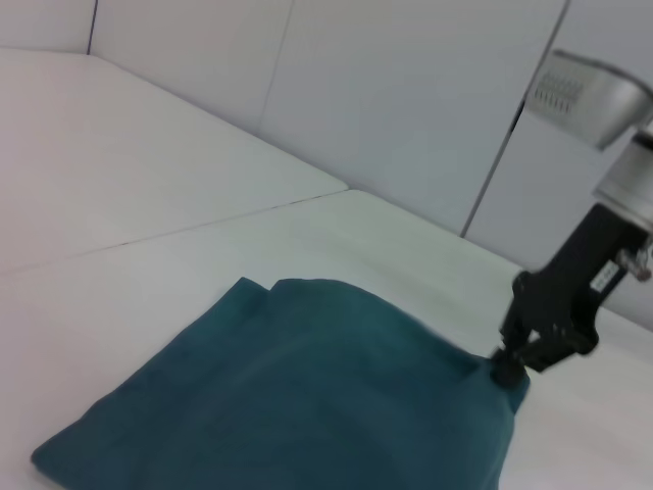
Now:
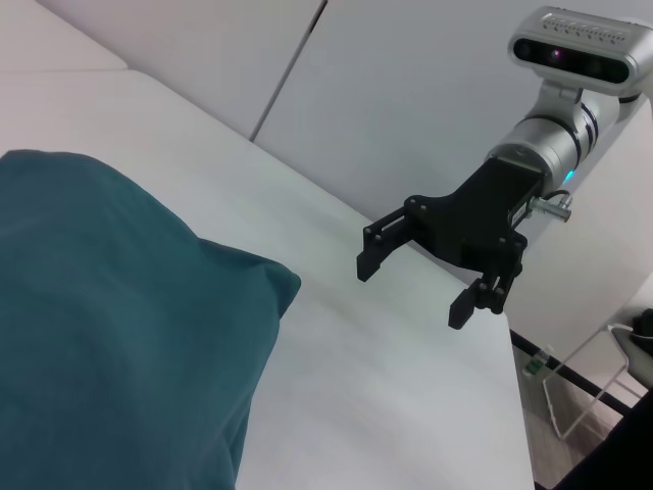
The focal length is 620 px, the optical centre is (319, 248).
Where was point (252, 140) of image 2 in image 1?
[463, 236]
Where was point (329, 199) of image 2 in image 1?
hidden
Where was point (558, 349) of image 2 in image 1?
out of view
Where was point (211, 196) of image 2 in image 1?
[433, 296]
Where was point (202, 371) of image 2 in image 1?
[448, 463]
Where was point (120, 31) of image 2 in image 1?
[340, 158]
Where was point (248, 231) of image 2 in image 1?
[471, 326]
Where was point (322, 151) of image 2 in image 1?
[535, 240]
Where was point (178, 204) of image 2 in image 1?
[405, 307]
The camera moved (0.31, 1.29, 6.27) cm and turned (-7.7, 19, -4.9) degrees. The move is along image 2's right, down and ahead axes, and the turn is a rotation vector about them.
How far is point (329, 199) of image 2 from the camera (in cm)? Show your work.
In image 1: hidden, so can't triangulate
Depth ≈ 79.3 cm
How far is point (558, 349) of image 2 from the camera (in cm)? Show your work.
In image 1: out of view, so can't triangulate
Depth ≈ 195.8 cm
